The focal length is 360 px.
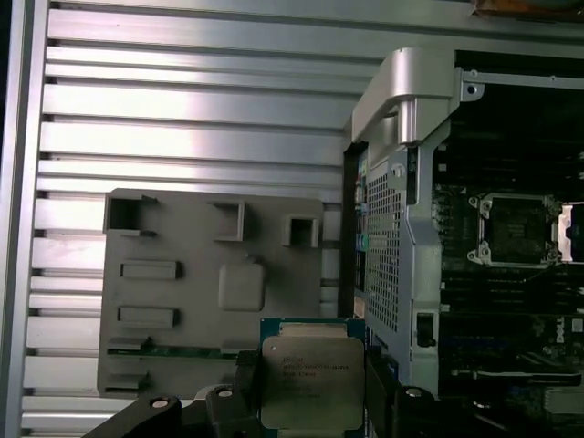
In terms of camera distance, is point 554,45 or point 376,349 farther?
point 554,45

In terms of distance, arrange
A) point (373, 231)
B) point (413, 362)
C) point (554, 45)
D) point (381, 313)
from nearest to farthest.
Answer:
1. point (413, 362)
2. point (381, 313)
3. point (373, 231)
4. point (554, 45)

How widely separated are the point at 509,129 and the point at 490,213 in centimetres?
8.4

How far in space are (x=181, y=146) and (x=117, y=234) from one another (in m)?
0.112

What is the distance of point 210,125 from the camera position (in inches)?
14.95

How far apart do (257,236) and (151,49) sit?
228 mm

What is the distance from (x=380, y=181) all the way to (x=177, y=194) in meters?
0.204

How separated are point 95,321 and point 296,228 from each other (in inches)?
8.87

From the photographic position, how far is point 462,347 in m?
0.347

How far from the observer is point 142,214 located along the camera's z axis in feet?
1.200

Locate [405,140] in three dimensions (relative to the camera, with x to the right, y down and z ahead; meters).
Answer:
(0.071, -0.050, 0.223)

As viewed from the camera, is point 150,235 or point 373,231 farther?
point 150,235

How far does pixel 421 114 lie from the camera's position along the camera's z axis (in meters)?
0.216

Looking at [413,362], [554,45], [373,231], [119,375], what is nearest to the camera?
[413,362]

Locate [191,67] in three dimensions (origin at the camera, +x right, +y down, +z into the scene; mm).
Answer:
(-105, -164, 381)

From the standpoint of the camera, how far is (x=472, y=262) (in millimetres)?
364

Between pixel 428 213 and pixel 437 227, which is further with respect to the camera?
pixel 437 227

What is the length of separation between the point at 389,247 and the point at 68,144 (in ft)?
1.101

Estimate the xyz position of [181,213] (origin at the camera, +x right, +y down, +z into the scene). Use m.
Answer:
(-0.111, -0.010, 0.368)

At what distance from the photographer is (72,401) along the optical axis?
36.2 centimetres

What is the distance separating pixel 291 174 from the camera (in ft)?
1.254

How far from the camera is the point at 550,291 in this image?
1.200ft

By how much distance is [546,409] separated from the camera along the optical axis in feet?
1.191
